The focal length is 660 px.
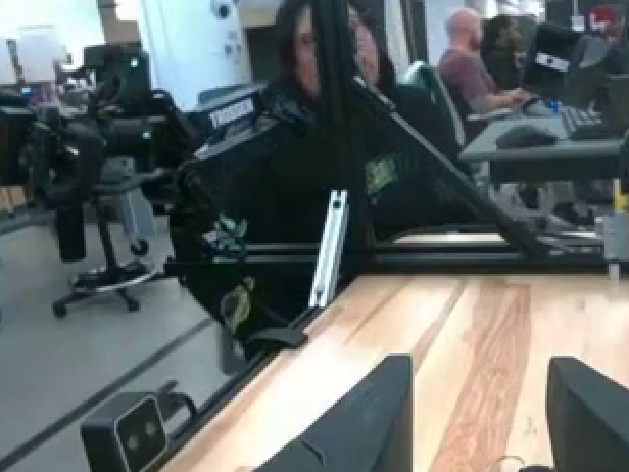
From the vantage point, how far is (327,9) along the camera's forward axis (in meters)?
0.747

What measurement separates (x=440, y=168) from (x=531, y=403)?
0.343 m

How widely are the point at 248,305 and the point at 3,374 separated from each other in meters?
2.259

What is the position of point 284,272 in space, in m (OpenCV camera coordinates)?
(-0.034, 0.047, 0.857)

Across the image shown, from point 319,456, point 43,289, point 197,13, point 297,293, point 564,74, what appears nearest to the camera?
point 319,456

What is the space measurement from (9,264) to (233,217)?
161.17 inches

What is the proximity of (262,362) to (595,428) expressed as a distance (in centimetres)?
54.5

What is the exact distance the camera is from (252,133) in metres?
0.847

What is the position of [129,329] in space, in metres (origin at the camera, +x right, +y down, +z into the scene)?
(-0.801, 0.420, 3.080)

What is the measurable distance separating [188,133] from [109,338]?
2337 mm

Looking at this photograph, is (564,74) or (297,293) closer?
(564,74)

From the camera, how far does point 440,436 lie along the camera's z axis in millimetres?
444

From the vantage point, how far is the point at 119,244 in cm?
425.1

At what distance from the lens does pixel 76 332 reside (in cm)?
317.6

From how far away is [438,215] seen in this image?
874mm

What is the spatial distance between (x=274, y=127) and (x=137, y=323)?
2.486 meters

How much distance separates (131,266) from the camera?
3.826 m

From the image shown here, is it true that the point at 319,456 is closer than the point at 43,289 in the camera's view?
Yes

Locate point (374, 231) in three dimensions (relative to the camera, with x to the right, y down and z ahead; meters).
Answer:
(0.078, -0.005, 0.839)

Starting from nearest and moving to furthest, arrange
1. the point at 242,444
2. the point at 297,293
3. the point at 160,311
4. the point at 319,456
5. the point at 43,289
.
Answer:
the point at 319,456 → the point at 242,444 → the point at 297,293 → the point at 160,311 → the point at 43,289

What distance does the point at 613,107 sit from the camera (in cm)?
53.6

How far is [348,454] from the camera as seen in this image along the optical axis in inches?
2.78
